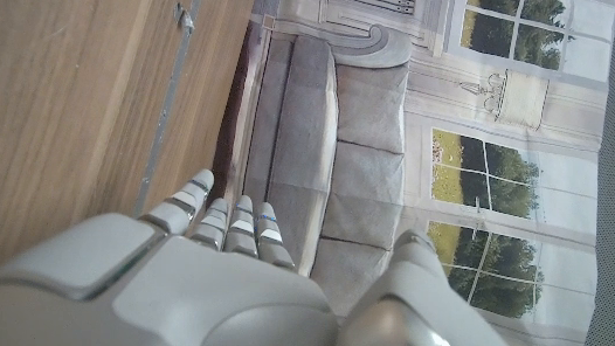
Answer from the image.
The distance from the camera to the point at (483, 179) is 0.602 meters.
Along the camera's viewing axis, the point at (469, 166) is 0.605 meters out.
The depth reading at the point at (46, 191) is 0.131 meters.
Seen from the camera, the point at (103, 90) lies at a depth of 0.160 meters.
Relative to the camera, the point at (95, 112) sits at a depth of 0.157 meters.
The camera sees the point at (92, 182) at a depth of 0.168 meters.
